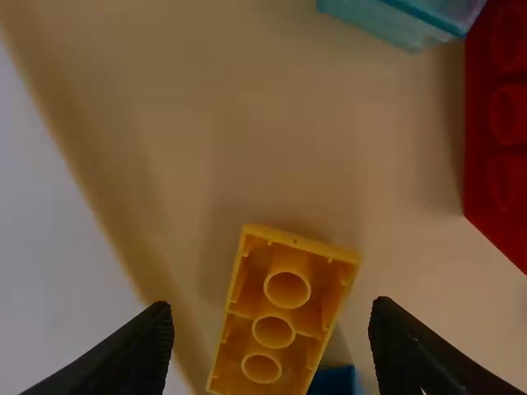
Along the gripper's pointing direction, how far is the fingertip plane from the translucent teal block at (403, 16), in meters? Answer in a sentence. Ignoring sideways offset, the translucent teal block at (403, 16) is ahead of the fingertips along the gripper's axis by 0.008 meters.
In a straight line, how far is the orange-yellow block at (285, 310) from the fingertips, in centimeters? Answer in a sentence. The orange-yellow block at (285, 310) is located 0.4 centimeters from the end effector's fingertips.
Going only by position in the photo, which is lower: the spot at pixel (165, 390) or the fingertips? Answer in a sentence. The spot at pixel (165, 390) is lower in the photo.
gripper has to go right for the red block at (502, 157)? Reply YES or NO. YES
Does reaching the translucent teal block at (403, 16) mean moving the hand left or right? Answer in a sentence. In this image, the translucent teal block at (403, 16) sits on the gripper's right.
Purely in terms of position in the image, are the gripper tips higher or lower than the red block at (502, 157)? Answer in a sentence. The gripper tips are lower in the image.
